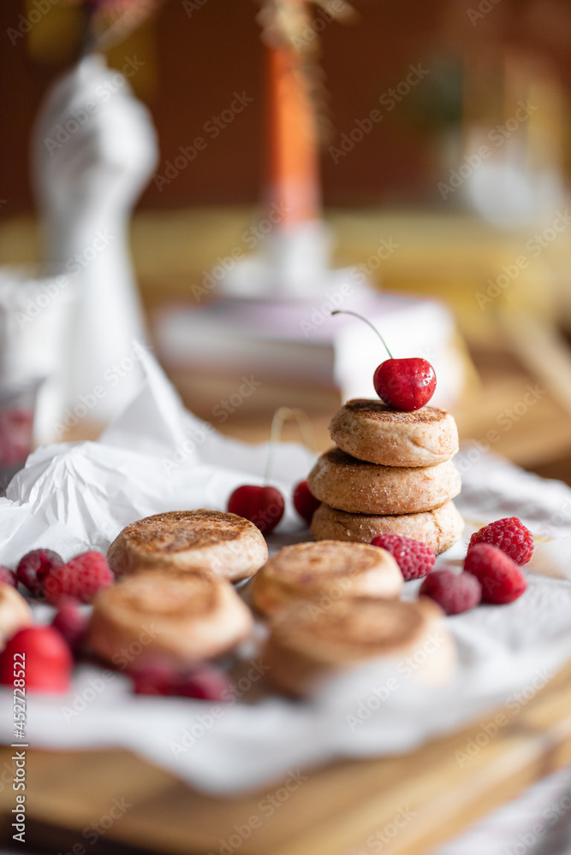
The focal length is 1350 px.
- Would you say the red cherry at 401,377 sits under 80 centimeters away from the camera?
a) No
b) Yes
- b
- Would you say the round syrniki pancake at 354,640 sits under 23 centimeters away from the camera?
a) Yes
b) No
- b
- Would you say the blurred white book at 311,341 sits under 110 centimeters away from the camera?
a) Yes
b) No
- a
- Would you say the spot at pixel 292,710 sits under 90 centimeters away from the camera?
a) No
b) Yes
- b
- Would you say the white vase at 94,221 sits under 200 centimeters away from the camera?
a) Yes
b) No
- a
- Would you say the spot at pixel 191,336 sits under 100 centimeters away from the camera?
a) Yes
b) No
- a
